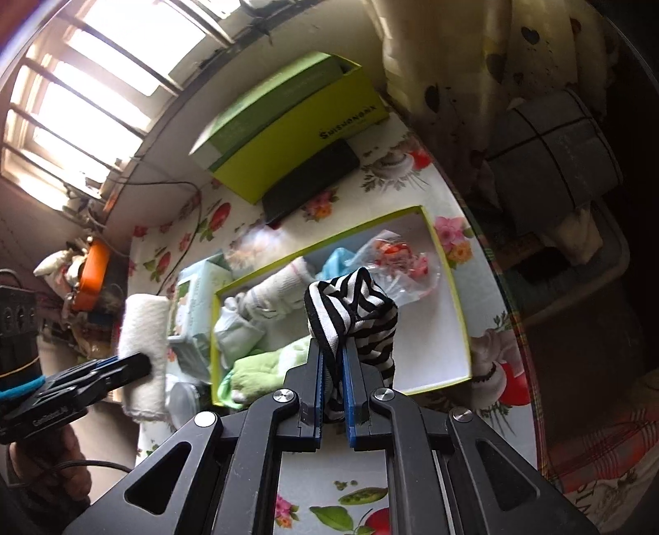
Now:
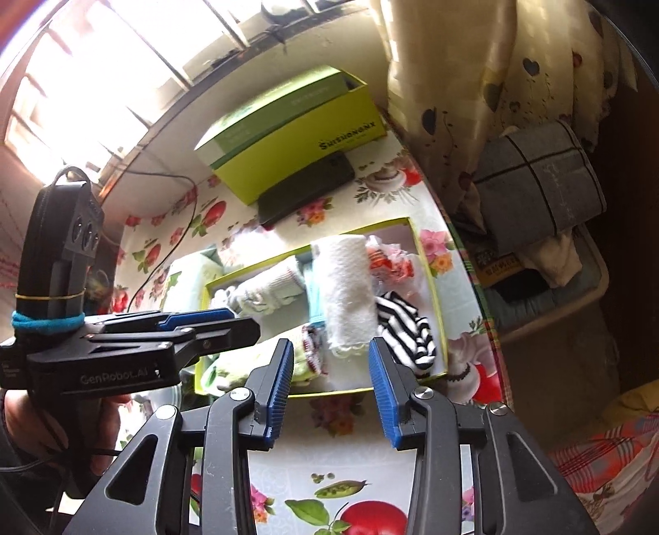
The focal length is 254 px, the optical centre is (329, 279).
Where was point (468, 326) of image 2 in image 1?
[492, 321]
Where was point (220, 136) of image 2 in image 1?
[215, 137]
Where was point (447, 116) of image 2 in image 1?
[451, 92]
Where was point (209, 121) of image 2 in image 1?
[202, 123]
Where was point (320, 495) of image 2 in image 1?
[344, 501]
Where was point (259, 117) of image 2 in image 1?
[251, 114]
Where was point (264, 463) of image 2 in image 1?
[289, 470]
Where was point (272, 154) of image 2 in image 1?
[270, 150]
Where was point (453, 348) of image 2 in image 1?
[476, 346]
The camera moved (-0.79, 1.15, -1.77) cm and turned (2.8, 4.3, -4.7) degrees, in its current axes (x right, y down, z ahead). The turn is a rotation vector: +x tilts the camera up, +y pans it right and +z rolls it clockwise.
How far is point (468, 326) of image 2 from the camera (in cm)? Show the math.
In image 1: (492, 321)
Lens distortion: too large to triangulate
Depth ≈ 19.7 cm
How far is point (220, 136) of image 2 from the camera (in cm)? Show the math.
In image 1: (215, 137)
Lens distortion: too large to triangulate
Depth ≈ 30.5 cm
